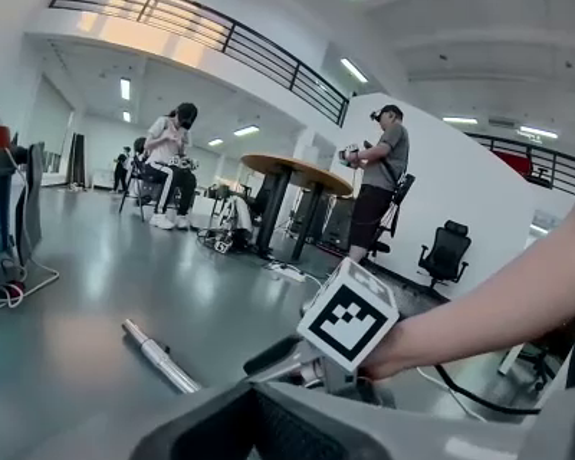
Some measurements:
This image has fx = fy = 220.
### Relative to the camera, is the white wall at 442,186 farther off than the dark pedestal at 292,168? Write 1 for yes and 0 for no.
1

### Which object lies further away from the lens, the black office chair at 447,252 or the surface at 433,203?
That's the surface at 433,203.

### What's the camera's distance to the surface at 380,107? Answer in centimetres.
The camera is 461 centimetres from the surface at 380,107.

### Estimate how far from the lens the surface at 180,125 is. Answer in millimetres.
The surface at 180,125 sits about 1774 millimetres away.

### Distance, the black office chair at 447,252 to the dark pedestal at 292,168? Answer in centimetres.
Looks like 272 centimetres.

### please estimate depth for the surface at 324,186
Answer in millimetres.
1908 millimetres.

